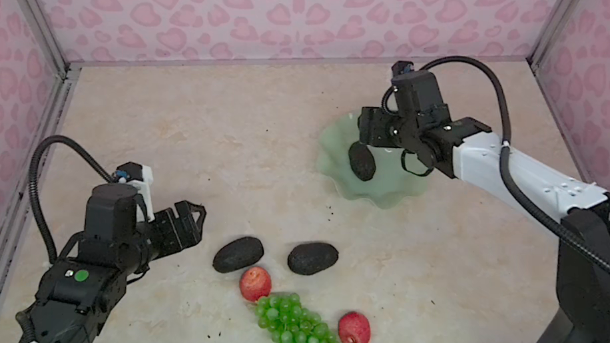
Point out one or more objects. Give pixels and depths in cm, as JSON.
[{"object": "green grape bunch", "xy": [297, 331], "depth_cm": 79.4}]
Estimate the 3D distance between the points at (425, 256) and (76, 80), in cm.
88.2
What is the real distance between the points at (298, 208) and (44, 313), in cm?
53.9
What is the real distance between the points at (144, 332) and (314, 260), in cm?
31.1
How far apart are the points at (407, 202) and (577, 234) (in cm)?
52.1
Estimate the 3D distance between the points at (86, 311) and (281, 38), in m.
0.82
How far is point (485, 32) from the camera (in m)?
1.22
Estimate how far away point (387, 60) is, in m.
1.26
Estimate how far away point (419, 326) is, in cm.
84.0
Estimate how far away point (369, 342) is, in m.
0.81
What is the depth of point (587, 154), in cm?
109.3
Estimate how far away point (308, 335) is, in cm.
79.4
